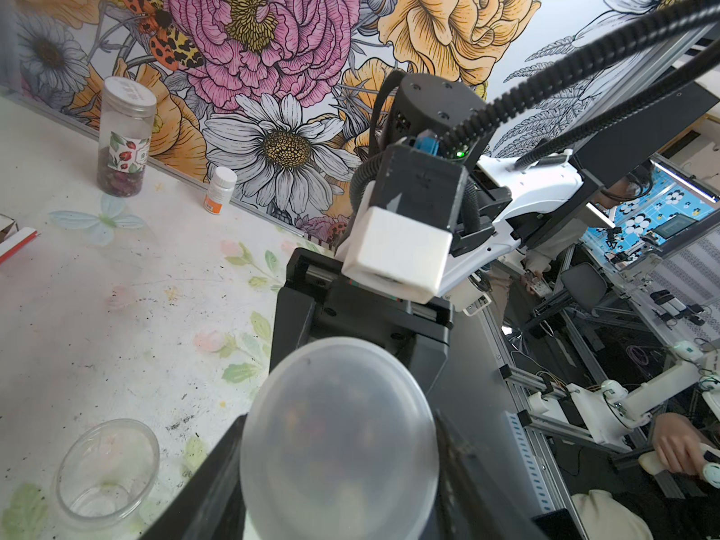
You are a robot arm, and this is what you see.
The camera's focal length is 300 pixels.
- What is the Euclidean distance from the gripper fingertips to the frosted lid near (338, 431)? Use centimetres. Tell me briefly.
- Around 1.5 cm, I'd say.
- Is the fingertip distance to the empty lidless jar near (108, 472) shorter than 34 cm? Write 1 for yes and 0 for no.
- 1
